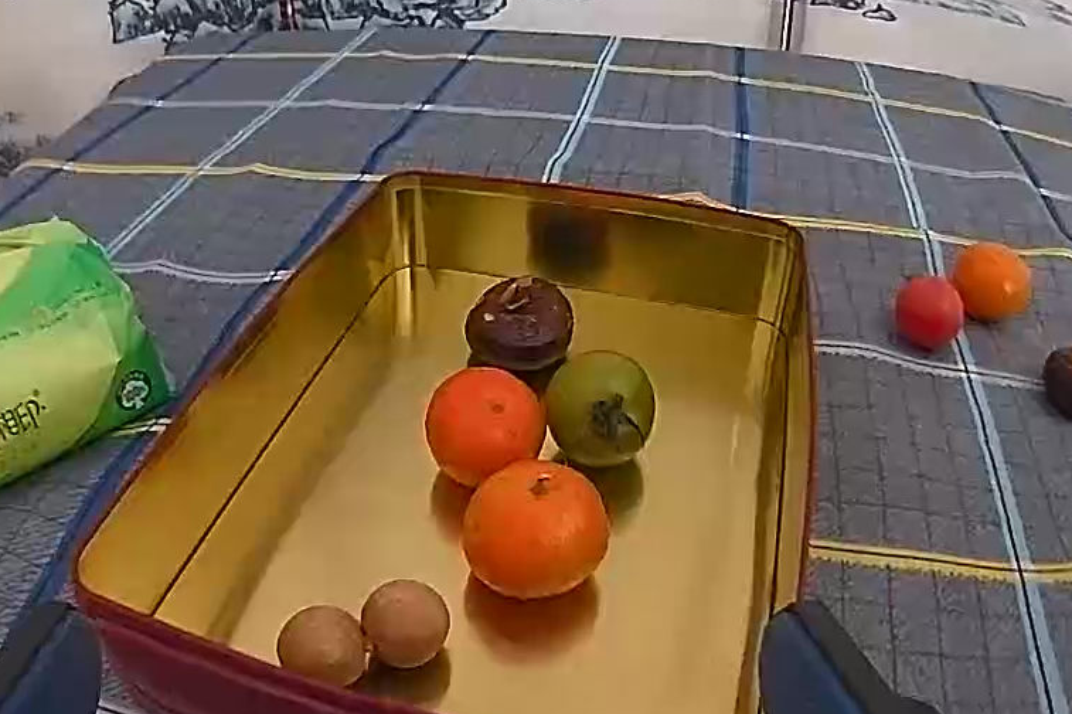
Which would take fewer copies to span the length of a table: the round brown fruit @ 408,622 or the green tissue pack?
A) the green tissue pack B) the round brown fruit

A

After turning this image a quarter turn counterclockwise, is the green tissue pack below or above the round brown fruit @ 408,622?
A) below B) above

A

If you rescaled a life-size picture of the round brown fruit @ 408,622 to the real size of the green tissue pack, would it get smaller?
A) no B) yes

A

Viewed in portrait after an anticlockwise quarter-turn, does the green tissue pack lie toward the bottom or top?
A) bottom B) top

A

